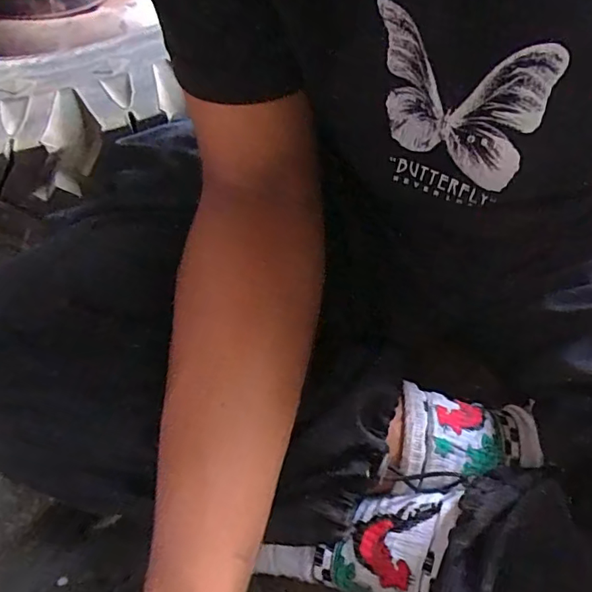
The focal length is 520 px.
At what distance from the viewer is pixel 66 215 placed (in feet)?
1.31

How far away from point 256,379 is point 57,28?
1.798ft

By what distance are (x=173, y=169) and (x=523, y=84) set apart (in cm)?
26.7

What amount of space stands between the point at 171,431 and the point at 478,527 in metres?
0.19

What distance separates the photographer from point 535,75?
24.2 centimetres

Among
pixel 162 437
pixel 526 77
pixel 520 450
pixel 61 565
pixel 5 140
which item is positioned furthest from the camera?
pixel 5 140

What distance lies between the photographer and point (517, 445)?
39.0 cm

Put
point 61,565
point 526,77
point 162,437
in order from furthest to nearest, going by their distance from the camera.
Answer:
point 61,565
point 162,437
point 526,77

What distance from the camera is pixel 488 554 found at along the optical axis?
30.4 cm

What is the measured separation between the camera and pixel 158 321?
16.27 inches

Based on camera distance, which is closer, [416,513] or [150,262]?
[416,513]

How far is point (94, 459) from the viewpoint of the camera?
1.220 feet

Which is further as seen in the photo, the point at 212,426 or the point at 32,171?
the point at 32,171

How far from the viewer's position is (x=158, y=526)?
0.27 meters

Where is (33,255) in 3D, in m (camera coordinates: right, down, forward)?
(-0.177, -0.029, 0.371)

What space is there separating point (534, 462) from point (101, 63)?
500mm

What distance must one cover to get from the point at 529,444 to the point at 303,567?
0.19m

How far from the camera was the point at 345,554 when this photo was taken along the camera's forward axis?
1.195ft

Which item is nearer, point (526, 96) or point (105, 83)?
point (526, 96)

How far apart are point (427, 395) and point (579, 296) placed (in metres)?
0.14

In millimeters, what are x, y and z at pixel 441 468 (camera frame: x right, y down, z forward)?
(108, 126, 377)

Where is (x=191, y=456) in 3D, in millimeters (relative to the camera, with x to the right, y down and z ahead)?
(-50, 79, 268)

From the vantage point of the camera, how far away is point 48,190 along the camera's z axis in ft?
1.56
